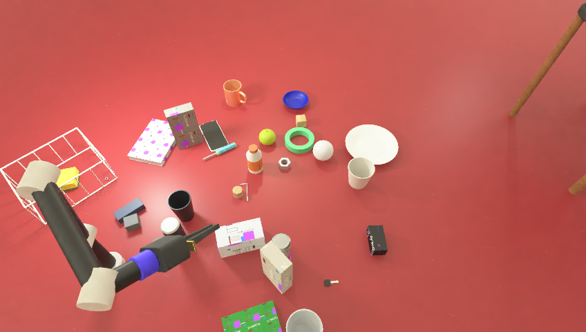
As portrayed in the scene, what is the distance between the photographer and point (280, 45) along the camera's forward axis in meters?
1.712

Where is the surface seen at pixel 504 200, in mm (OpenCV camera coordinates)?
(718, 119, 1193)

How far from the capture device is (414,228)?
1129 millimetres

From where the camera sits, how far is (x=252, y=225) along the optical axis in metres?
1.048

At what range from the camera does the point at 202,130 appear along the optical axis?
1.364m

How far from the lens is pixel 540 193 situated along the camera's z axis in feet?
3.977

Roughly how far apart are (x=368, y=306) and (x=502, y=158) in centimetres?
77.4

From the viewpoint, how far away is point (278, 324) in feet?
3.077

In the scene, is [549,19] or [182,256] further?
[549,19]

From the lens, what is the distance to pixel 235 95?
1407 millimetres

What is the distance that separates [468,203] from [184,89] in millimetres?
1205

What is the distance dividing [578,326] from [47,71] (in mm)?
2166

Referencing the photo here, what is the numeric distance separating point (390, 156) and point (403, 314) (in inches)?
21.43

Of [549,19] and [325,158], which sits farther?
[549,19]

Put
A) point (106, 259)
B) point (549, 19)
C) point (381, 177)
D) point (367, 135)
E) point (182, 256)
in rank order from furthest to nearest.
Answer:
point (549, 19)
point (367, 135)
point (381, 177)
point (106, 259)
point (182, 256)

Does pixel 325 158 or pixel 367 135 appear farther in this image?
pixel 367 135

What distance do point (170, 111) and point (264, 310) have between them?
0.712m

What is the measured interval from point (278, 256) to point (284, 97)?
30.12 inches

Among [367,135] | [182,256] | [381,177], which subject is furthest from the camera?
[367,135]

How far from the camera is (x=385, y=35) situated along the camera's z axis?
176.8 centimetres

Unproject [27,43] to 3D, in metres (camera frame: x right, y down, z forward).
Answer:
(-1.290, -0.597, 1.707)

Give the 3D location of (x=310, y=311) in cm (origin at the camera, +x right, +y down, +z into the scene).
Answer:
(4.4, 36.6, 88.4)

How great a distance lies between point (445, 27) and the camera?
1.816 metres
